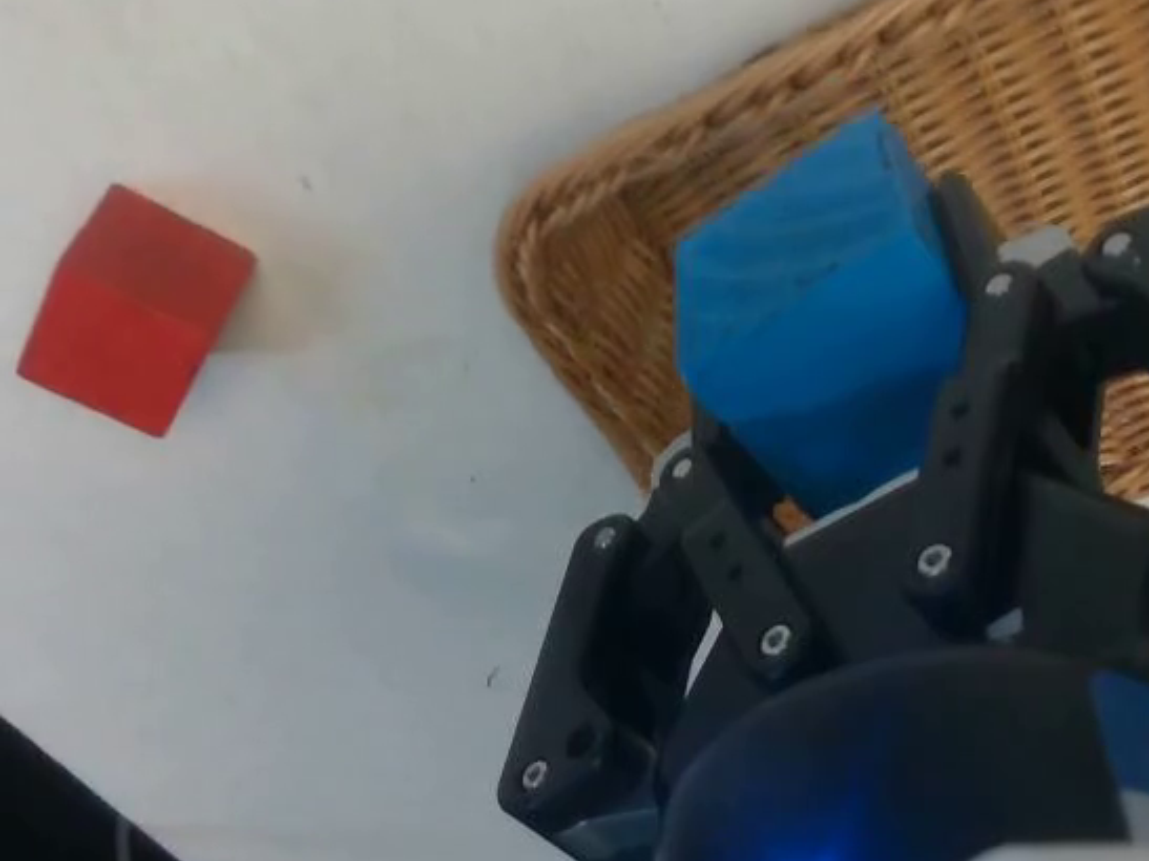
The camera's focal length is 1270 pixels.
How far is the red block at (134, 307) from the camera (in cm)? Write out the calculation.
True size ≈ 6.7 cm
Endpoints: (86, 405), (180, 217)
Apparent size = √((180 − 86)² + (405 − 217)²) = 210 px
Depth = focal length × true size ÷ apparent size = 1270 × 6.7 ÷ 210 = 40.5 cm
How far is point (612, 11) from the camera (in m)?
0.373
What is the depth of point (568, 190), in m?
0.337
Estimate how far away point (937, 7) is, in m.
0.308
